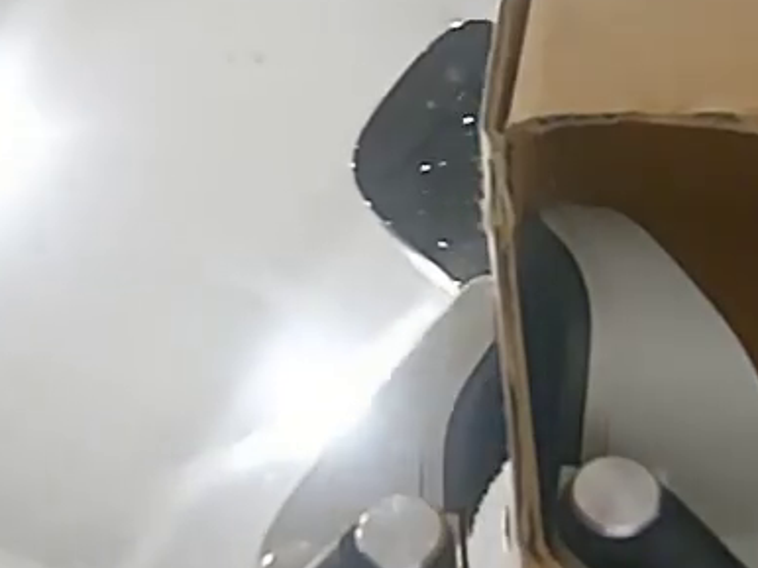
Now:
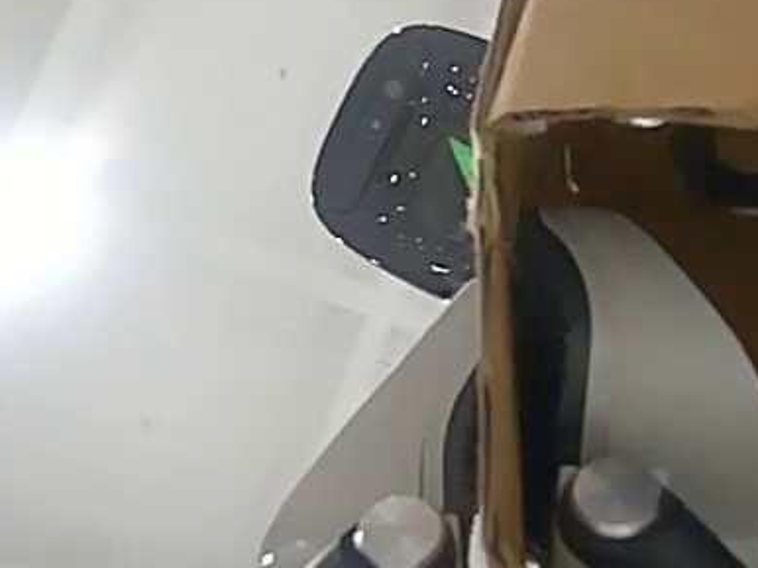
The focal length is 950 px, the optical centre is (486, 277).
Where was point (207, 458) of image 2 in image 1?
[96, 426]
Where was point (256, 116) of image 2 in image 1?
[225, 97]
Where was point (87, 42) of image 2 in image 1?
out of view
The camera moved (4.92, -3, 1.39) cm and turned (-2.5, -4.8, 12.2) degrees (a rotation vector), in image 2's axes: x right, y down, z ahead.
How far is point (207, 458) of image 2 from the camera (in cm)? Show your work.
Same point in image 1: (96, 426)
Lens distortion: too large to triangulate
Depth by eye ~ 420.5 cm
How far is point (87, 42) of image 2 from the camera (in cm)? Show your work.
Same point in image 1: out of view, so can't triangulate
Depth by eye ~ 348.2 cm
